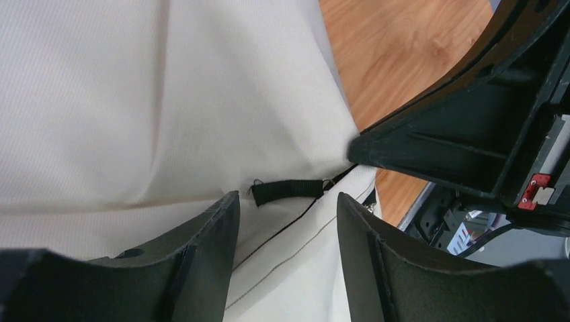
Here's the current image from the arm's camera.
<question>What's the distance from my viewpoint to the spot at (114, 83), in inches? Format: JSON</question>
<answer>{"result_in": 5}</answer>
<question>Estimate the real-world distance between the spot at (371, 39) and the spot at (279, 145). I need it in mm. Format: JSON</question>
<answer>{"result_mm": 217}</answer>
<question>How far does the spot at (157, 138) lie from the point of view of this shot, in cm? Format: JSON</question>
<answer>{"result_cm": 14}</answer>
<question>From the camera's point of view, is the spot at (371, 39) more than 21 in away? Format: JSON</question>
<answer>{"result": false}</answer>
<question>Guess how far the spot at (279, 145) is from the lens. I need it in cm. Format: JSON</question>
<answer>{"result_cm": 17}</answer>
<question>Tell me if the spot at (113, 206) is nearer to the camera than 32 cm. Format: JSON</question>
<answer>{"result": true}</answer>
